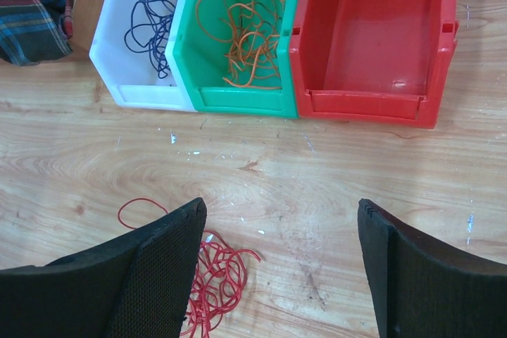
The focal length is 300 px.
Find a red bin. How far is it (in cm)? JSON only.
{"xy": [372, 48], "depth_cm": 30.4}
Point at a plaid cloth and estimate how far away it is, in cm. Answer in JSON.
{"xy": [34, 20], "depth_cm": 37.2}
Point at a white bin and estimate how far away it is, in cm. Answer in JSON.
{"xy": [136, 87], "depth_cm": 34.8}
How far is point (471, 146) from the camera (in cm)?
26.0
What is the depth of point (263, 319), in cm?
29.6
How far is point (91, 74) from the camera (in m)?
0.449
